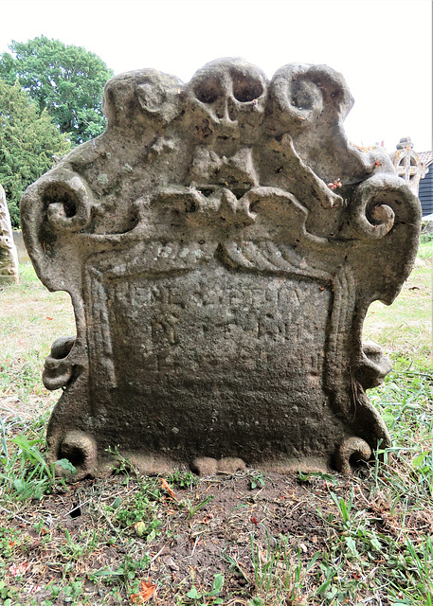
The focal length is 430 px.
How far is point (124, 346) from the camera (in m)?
0.783
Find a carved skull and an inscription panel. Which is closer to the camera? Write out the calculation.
Carved skull: pixel (227, 100), depth ≈ 69.1 cm
Inscription panel: pixel (222, 359), depth ≈ 78.8 cm
Compare the depths: 69.1 < 78.8
Answer: carved skull
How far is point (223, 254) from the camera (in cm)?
75.7
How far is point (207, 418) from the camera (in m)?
0.808
